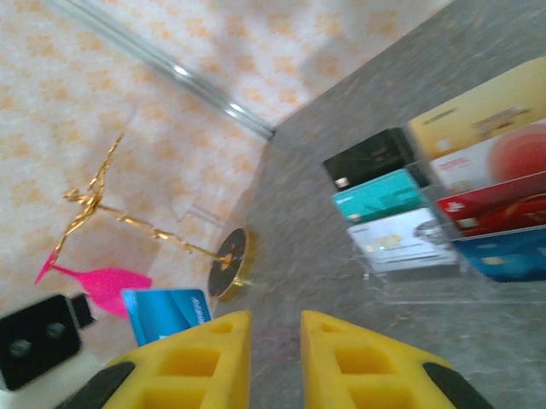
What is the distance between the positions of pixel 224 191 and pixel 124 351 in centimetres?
41.3

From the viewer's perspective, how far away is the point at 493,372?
9.33 inches

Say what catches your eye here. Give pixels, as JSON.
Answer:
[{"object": "clear tray", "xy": [418, 285]}]

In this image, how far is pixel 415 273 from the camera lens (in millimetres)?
324

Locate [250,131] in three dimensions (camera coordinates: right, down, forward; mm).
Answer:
(-71, -192, 914)

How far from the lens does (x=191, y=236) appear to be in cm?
77.8

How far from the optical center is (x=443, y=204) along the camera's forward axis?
0.251 m

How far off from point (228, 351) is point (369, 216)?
26.5cm

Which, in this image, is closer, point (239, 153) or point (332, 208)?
point (332, 208)

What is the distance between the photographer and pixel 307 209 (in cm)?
55.3

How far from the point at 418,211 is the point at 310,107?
0.527 m

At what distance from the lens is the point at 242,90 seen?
2.716 ft

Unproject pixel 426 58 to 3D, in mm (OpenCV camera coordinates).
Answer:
(215, -205, 471)

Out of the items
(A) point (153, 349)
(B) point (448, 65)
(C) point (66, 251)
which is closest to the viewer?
(A) point (153, 349)

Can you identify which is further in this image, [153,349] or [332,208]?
[332,208]

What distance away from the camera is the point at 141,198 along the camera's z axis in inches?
28.84

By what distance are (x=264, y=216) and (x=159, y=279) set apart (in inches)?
10.74

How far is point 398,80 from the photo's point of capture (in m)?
0.505
